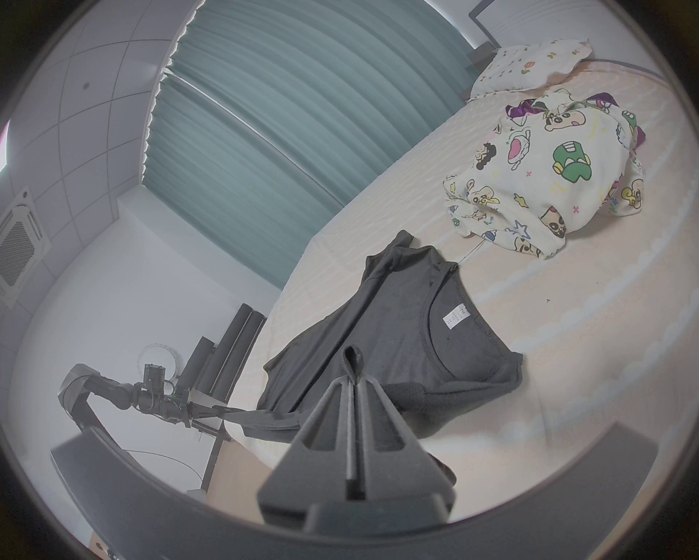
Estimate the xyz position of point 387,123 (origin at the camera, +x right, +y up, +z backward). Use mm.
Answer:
(291, 1180, -1164)

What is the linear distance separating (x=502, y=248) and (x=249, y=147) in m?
1.983

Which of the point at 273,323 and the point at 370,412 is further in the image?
the point at 273,323

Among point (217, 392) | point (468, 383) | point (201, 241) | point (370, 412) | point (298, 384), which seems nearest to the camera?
point (370, 412)

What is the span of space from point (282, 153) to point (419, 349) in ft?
5.947

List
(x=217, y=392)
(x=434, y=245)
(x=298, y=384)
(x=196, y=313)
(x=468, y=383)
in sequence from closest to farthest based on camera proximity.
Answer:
(x=468, y=383) → (x=434, y=245) → (x=298, y=384) → (x=217, y=392) → (x=196, y=313)

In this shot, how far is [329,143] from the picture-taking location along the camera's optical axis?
1.324 meters

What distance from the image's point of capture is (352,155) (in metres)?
1.377

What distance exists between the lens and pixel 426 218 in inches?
16.03

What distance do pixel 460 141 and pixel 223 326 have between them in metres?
2.635

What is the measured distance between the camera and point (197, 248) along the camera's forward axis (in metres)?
2.010

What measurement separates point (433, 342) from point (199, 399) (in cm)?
242.4

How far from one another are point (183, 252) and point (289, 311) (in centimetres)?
214.9

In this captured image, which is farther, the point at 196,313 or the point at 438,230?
the point at 196,313

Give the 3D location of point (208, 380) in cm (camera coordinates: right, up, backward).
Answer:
(-149.4, -106.6, -157.6)

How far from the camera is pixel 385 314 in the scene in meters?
0.320

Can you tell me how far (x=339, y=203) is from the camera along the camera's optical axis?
5.525ft

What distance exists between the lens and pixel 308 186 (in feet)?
5.266

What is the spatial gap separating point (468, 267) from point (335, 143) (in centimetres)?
155.3

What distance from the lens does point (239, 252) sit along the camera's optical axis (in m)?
2.275

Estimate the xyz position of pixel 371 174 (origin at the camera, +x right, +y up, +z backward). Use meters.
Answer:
(0.189, 0.884, -1.462)

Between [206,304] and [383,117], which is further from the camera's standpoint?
[206,304]

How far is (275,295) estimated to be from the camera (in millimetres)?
2639
